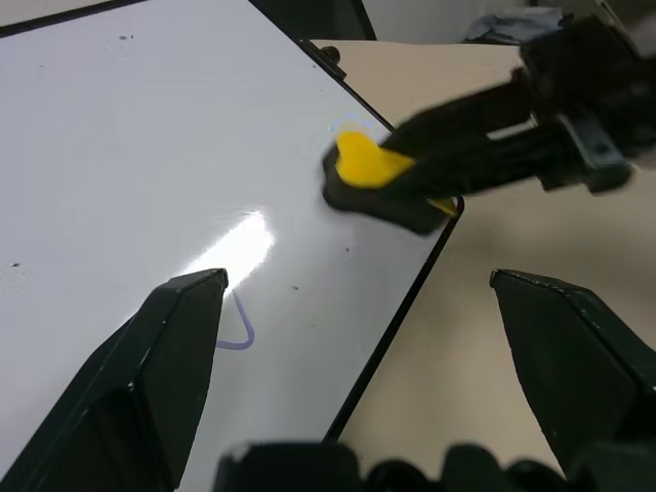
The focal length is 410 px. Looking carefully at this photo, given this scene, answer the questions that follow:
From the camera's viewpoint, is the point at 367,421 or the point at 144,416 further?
the point at 367,421

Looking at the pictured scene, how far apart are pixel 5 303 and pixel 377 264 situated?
14.2 cm

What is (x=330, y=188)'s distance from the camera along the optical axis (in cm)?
18.8

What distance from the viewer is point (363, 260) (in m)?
0.192

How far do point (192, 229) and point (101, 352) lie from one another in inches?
3.97

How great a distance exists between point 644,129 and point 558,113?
0.094 feet

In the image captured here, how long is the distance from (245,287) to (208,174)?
0.054 metres

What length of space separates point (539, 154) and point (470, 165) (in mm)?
26

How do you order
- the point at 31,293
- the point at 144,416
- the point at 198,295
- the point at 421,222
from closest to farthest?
the point at 144,416, the point at 198,295, the point at 31,293, the point at 421,222

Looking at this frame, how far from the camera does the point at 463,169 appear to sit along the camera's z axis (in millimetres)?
165

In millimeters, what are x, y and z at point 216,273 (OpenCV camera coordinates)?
(-28, 6, 101)

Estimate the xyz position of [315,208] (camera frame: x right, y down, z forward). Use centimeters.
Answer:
(-0.6, -1.9, 19.4)

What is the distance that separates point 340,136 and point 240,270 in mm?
80

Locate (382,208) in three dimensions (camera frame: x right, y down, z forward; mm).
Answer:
(25, -18, 186)

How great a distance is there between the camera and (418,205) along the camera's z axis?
183mm

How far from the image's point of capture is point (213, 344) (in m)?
0.097

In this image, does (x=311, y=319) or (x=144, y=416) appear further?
(x=311, y=319)

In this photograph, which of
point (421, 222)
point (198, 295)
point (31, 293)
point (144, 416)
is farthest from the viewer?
point (421, 222)

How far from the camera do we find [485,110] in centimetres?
18.0

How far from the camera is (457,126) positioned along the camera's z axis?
184 mm

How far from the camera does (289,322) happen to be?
0.161m

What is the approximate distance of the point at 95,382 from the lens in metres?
0.059

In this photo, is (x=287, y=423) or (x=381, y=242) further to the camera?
(x=381, y=242)
